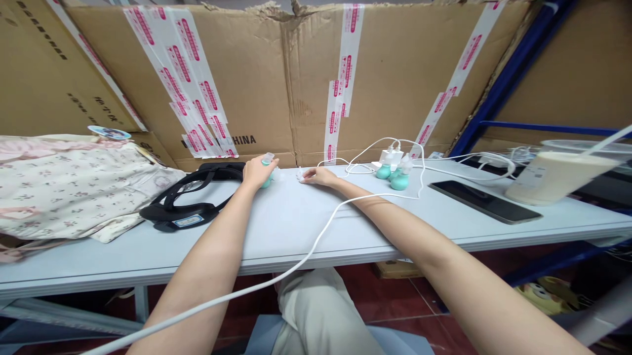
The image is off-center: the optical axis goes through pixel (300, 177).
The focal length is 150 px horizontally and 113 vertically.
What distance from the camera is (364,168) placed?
0.52 metres

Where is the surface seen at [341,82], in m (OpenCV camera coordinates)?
(0.109, -0.334, 0.410)

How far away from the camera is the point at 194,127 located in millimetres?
451

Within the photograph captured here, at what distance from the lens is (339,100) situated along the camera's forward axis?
44.0cm

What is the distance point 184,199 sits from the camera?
0.41 metres

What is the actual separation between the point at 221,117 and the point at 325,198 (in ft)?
1.37

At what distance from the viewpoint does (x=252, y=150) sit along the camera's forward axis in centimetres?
52.6

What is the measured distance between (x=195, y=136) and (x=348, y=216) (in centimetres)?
51.8

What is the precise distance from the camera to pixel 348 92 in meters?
0.43

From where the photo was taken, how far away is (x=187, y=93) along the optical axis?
0.39 m

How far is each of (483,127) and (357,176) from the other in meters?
0.47

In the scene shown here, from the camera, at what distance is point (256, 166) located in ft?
1.14

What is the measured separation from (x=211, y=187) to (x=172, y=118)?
27.0 centimetres

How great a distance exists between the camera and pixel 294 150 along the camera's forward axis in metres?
0.54

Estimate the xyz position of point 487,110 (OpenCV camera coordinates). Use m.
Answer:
(0.573, -0.273, 0.474)

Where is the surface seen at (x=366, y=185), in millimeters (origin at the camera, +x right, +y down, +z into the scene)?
(180, 31, 423)

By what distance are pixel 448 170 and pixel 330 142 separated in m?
0.40
